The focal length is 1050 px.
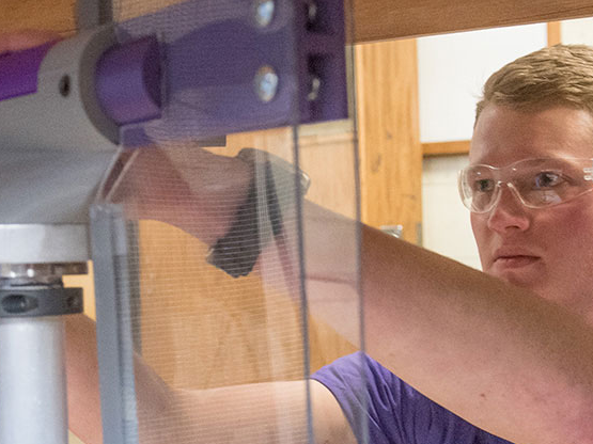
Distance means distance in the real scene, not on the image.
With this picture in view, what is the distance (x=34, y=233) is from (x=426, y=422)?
29.3 inches

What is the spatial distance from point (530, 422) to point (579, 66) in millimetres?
624

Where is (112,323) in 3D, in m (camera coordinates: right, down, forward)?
(-0.08, 0.05, 0.47)

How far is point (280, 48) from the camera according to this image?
43cm

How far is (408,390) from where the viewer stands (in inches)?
45.3

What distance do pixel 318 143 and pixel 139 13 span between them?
109 mm

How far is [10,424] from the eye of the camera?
1.58 feet

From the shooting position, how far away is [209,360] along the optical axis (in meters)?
0.48

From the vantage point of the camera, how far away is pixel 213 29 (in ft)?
1.48

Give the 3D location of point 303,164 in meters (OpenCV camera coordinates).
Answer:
(0.00, -0.02, 0.44)

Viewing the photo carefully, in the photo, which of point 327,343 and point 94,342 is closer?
point 327,343

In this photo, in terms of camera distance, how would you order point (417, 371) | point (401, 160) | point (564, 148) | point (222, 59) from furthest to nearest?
point (401, 160) → point (564, 148) → point (417, 371) → point (222, 59)

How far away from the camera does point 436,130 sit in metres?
3.39

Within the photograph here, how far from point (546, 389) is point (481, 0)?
41 cm

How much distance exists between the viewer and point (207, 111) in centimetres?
46

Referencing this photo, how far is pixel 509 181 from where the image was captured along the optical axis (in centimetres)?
115

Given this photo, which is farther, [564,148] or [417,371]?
[564,148]

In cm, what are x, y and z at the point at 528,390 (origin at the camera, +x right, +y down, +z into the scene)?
(14, 10, 66)

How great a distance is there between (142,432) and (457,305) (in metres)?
0.24

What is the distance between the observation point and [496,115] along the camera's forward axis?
121cm

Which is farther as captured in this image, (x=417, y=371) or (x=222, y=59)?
(x=417, y=371)

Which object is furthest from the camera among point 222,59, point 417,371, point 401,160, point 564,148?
point 401,160

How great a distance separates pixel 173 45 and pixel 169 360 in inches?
5.7
